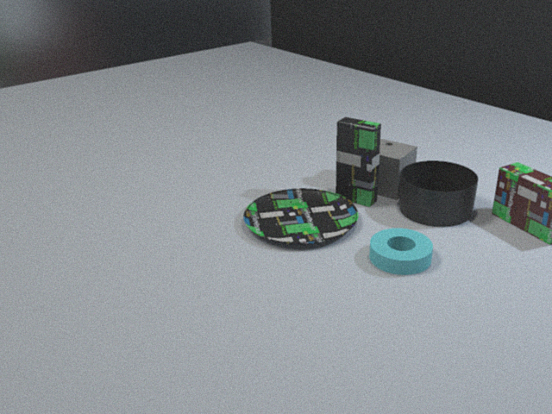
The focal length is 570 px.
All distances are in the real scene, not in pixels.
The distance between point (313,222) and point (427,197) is 5.7 inches.
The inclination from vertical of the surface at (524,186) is 0 deg.
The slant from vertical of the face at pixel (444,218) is 3 deg.
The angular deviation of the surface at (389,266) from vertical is 0 deg.
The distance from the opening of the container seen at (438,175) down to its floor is 1.8 inches.
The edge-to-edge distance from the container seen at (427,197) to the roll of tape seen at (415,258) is 1.9 inches.
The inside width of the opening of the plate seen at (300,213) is 5.7 inches.
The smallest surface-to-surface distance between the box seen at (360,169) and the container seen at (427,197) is 1.2 inches.
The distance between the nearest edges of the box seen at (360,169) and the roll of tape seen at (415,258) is 3.5 inches.
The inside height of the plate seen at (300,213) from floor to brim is 0.3 inches.
